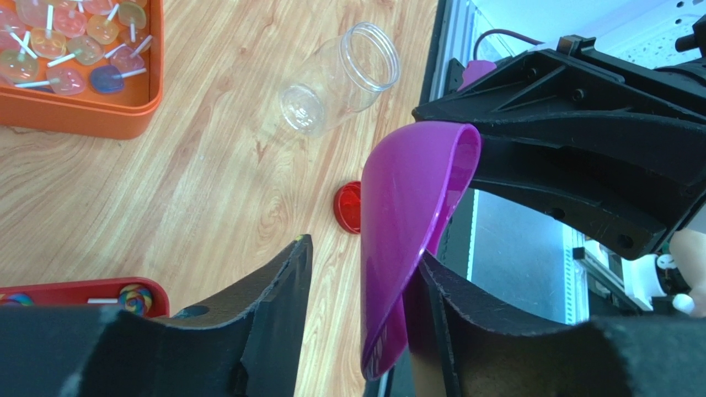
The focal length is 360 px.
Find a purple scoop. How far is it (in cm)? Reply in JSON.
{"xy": [422, 161], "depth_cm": 13.5}
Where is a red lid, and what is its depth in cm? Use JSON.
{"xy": [346, 199], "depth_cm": 42.6}
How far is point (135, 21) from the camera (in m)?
0.31
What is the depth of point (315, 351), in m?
0.36
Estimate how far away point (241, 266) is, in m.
0.33
